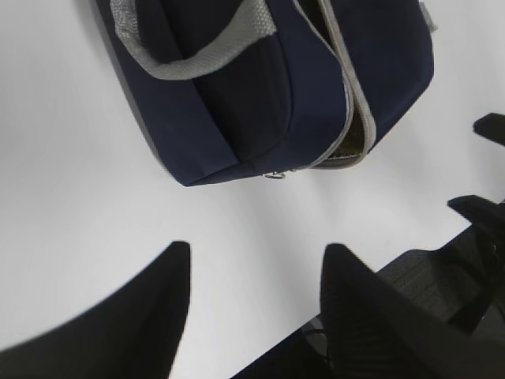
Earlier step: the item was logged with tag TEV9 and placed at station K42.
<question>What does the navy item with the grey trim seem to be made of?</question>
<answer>It seems to be made of fabric.</answer>
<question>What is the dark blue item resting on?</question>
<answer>a plain white surface</answer>
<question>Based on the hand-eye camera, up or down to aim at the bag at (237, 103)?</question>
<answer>up</answer>
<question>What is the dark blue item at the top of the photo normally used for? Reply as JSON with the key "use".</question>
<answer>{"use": "carrying or storing things"}</answer>
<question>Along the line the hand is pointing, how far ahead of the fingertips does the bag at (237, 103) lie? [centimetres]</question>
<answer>12.3</answer>
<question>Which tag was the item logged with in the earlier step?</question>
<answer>TEV9</answer>
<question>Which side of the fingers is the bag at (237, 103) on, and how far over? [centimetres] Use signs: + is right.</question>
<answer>-1.2</answer>
